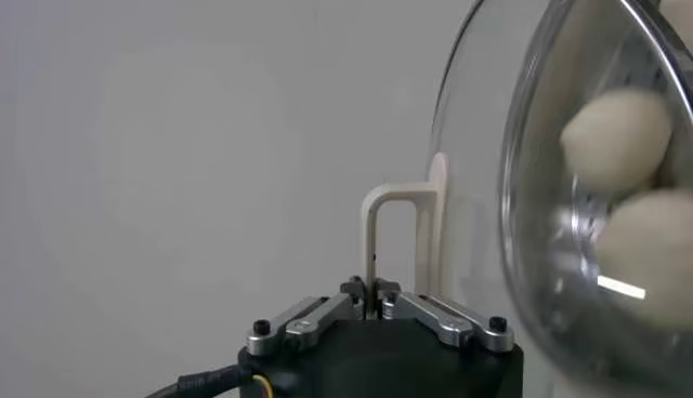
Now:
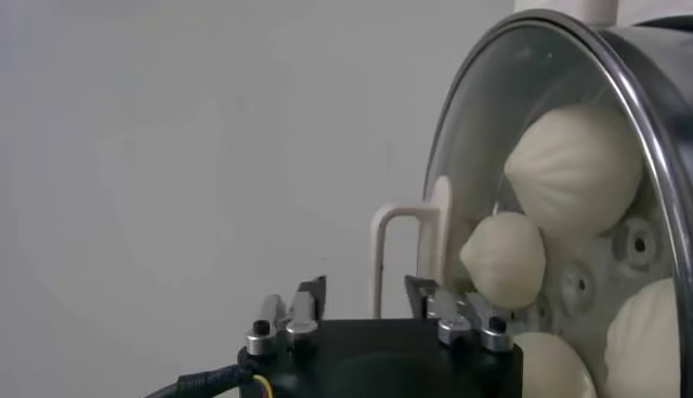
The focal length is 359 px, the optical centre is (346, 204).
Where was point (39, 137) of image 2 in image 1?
[117, 25]
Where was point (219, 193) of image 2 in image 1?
[289, 94]
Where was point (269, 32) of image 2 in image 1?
out of view
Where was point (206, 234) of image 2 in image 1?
[271, 135]
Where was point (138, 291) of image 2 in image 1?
[196, 188]
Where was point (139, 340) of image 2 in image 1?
[192, 237]
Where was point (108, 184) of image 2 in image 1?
[179, 78]
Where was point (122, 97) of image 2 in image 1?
out of view
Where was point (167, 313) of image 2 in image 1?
[223, 212]
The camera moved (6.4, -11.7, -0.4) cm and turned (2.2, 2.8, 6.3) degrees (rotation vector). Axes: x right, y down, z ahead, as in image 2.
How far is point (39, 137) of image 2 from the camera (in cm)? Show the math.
Same point in image 1: (117, 25)
Lens distortion: small
Corrected for the turn = (117, 25) rotated by (-2.2, -2.8, -6.3) degrees = (78, 63)
Parallax in y = 63 - 137 = -74 px
Pixels from centre = 63 - 204 = -141 px
Depth = (focal length · move down - pixels from centre · move ahead) / parallax = (359 · (-11.7) - (-141) · (-0.4)) / (-74) = (-4200.3 - 56.4) / (-74) = -4256.7 / (-74) = 57.5 cm
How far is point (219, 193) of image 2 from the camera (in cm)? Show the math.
Same point in image 1: (289, 94)
Lens distortion: small
Corrected for the turn = (289, 94) rotated by (-2.2, -2.8, -6.3) degrees = (261, 116)
Parallax in y = 116 - 193 = -77 px
Pixels from centre = 116 - 204 = -88 px
Depth = (focal length · move down - pixels from centre · move ahead) / parallax = (359 · (-11.7) - (-88) · (-0.4)) / (-77) = (-4200.3 - 35.2) / (-77) = -4235.5 / (-77) = 55.0 cm
